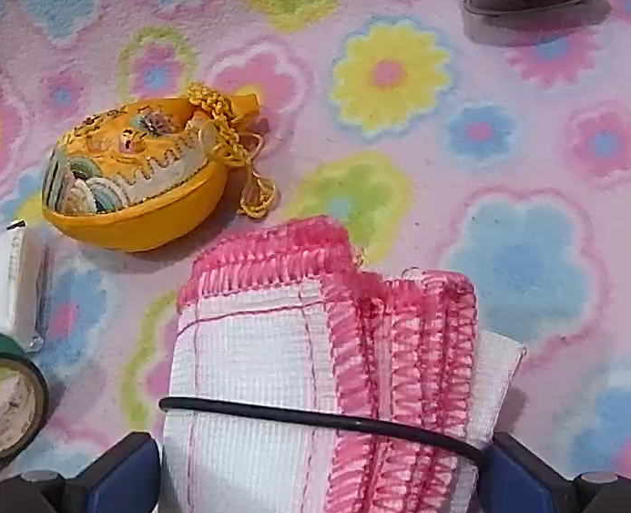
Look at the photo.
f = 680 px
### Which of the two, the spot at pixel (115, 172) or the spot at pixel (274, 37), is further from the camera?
the spot at pixel (274, 37)

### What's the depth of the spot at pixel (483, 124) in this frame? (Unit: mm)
246 millimeters

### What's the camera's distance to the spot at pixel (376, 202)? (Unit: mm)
241 millimeters

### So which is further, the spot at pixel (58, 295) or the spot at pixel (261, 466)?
the spot at pixel (58, 295)

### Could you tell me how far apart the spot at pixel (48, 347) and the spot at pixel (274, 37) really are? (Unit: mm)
175 millimeters

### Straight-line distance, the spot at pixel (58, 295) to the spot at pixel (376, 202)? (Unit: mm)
138 millimeters

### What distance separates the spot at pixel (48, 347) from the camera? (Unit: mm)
258 millimeters

